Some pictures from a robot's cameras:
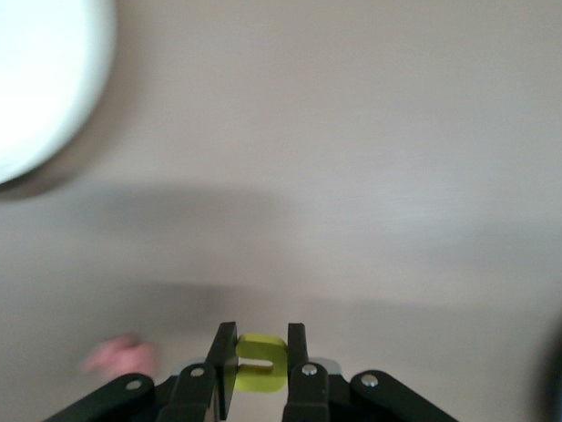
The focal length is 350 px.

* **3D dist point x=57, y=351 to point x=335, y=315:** 187 mm.
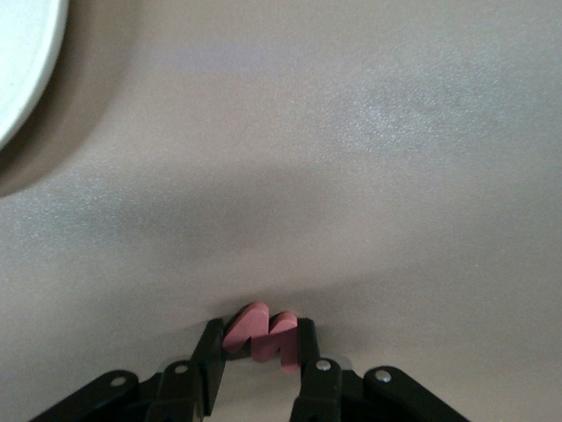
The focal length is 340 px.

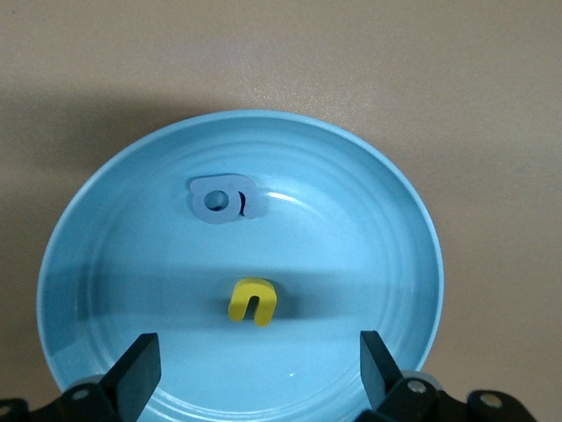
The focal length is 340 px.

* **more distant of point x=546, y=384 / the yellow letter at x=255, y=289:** Point x=546, y=384.
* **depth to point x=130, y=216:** 160 mm.
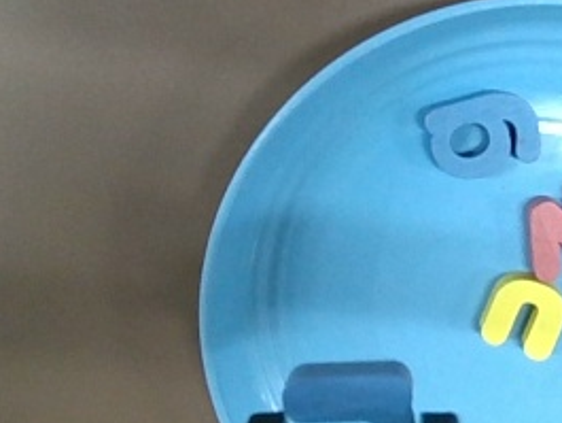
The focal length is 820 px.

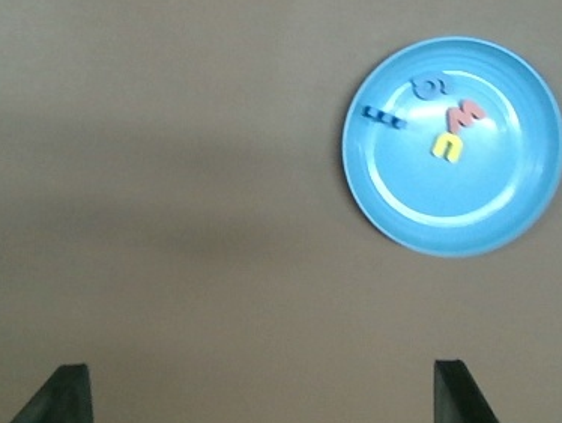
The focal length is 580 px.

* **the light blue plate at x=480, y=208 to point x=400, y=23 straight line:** 187 mm.
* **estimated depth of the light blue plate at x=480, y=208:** 537 mm.
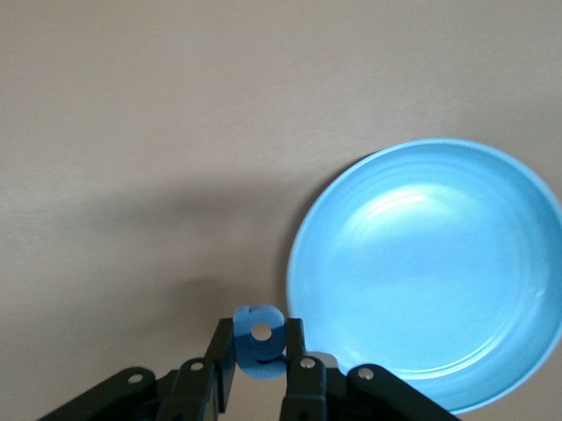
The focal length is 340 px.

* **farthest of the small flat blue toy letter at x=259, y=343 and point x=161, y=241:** Point x=161, y=241.
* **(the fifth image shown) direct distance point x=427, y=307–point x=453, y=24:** 268 mm.
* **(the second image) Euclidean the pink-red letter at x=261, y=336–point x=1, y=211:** 127 mm.
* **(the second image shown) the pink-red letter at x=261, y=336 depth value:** 150 mm.
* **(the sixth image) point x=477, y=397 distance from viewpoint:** 243 mm.
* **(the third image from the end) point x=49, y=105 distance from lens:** 266 mm.
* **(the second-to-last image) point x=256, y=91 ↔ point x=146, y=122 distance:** 109 mm.
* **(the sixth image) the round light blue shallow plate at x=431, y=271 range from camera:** 251 mm.
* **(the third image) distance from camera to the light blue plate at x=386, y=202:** 175 mm.
